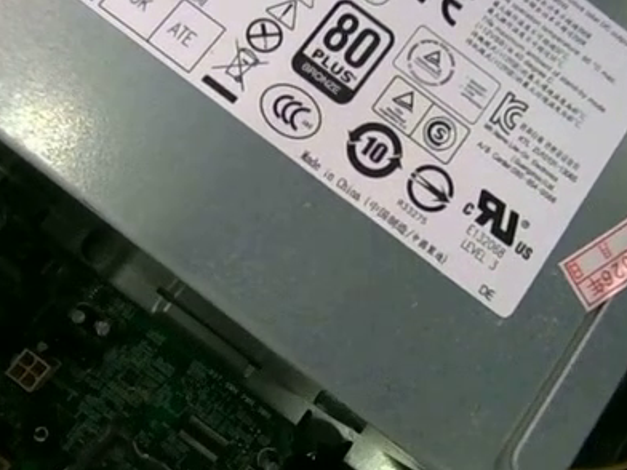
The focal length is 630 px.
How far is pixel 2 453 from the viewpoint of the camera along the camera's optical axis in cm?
18.9

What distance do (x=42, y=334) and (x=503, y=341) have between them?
166mm

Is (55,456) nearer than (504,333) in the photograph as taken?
No

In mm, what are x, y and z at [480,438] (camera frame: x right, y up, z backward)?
(20, -24, -76)

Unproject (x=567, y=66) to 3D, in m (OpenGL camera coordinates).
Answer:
(0.033, 0.022, -0.085)

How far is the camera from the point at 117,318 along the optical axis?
207 millimetres

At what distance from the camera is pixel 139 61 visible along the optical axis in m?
0.075

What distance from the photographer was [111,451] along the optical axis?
200 millimetres

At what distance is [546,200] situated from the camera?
0.267 feet

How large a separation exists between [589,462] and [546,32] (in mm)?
201

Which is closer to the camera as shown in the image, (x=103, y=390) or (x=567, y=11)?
(x=567, y=11)

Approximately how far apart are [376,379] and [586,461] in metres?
0.199

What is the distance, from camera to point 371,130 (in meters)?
0.079

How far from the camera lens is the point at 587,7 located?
87 mm

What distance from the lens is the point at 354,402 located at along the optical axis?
7.3 cm

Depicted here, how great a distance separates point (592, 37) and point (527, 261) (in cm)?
3.2

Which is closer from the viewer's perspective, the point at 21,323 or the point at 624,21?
the point at 624,21

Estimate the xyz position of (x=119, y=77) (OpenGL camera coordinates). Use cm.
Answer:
(-2.3, 1.9, -7.4)

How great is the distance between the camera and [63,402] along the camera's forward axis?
0.652 ft

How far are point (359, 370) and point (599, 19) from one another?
2.25 inches

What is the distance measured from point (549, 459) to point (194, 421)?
15.0 centimetres
